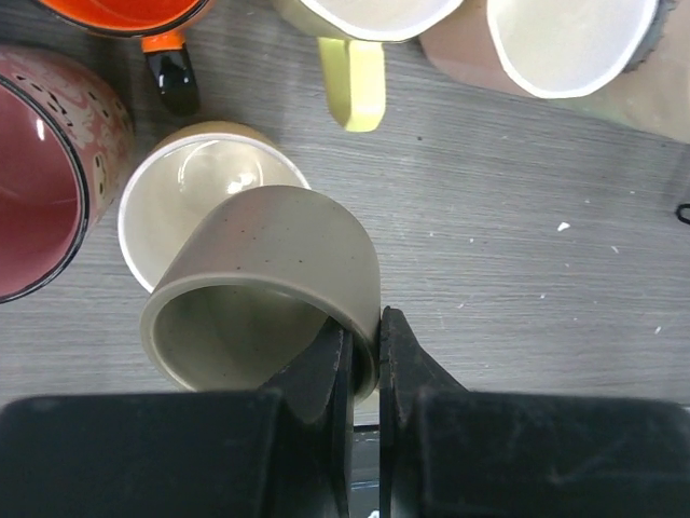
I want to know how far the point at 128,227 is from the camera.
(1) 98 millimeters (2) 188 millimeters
(2) 188 millimeters
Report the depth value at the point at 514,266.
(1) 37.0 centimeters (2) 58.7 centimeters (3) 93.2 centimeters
(1) 37.0 centimeters
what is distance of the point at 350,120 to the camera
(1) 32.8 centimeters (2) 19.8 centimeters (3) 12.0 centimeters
(2) 19.8 centimeters
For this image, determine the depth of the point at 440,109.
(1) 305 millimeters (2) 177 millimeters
(1) 305 millimeters
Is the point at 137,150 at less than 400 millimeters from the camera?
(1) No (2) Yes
(2) Yes
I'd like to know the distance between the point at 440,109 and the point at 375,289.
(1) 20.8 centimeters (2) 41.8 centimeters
(1) 20.8 centimeters
